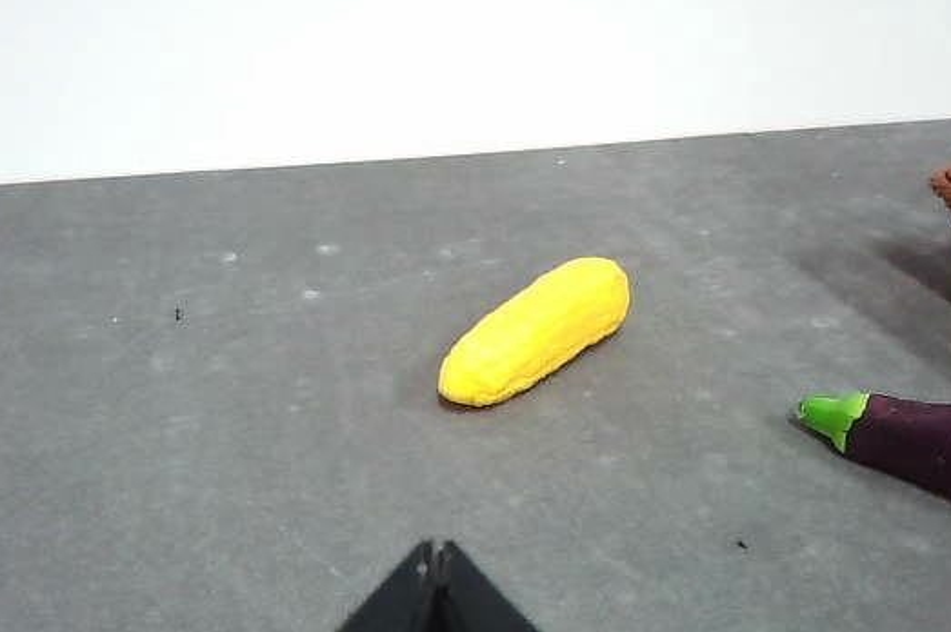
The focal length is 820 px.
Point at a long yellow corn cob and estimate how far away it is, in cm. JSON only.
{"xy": [537, 329], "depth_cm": 38.3}
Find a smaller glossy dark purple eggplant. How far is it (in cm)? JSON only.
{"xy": [928, 447], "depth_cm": 32.3}
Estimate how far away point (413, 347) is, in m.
0.436
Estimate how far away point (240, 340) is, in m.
0.443
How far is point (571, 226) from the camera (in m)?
0.582
